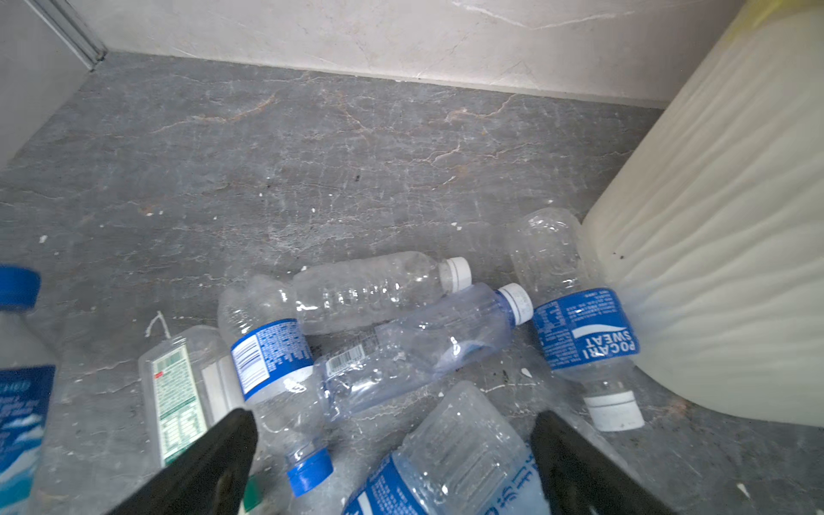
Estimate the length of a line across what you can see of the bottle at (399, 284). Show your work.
Physical size ≈ 15.1 cm
Endpoints: (297, 304), (470, 271)
Size in the image = √((470 − 297)² + (304 − 271)²) = 176 px
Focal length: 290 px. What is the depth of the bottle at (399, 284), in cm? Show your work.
Depth = focal length × physical size / size in the image = 290 × 15.1 / 176 = 24.9 cm
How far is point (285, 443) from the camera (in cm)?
20.5
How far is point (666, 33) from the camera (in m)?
0.331
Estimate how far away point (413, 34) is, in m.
0.394
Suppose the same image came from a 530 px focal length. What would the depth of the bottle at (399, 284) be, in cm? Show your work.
Depth = focal length × physical size / size in the image = 530 × 15.1 / 176 = 45.5 cm
